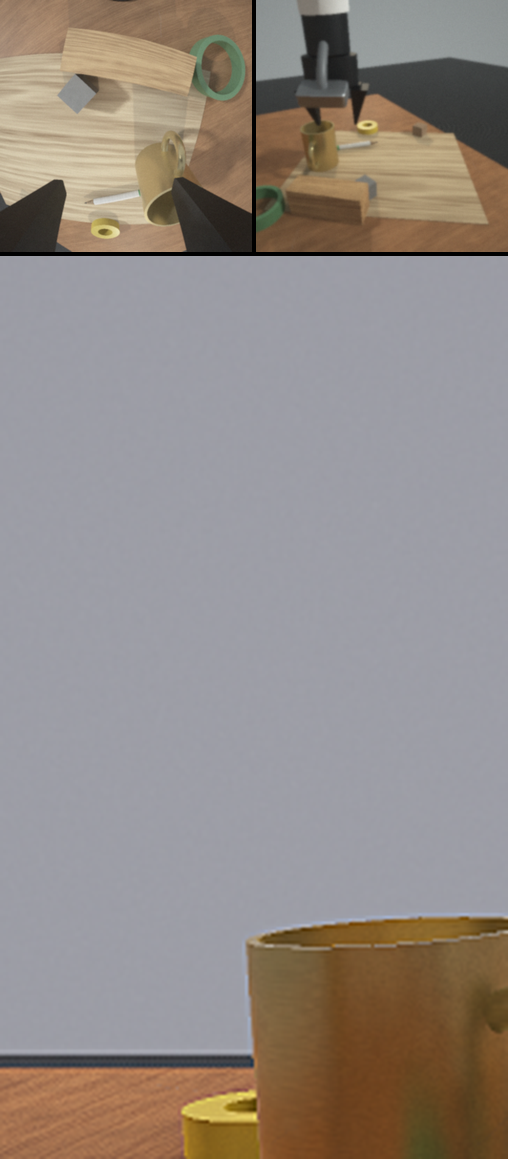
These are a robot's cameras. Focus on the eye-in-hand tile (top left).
(1) In the left-right direction, how far is the roll of tape at column 236, row 67 from the fingers? (in centimetres) Reply in plain English.
Solution: It comes to 18.0 cm right.
(2) Tell me the distance from the viewpoint to the mug. (in centimetres) Reply in plain English.
Solution: 15.3 cm, roughly.
(3) How far do I need to slide sideways to line up with the block at column 127, row 60? (in centimetres) Reply in plain English.
Solution: 1.0 cm right, more or less.
(4) Which way must you shift to be aligned with the mug: left or right? Reply in plain English.
Solution: I'd say right.
(5) How much up or down, in tool terms, separates the jaws' aim from the roll of tape at column 236, row 67? (in centimetres) Reply in plain English.
Solution: Offset is 8.6 cm up.
(6) Forward distance along the gripper's axis, fingertips to the roll of tape at column 236, row 67? (in centimetres) Reply in plain English.
Solution: 12.6 cm ahead.
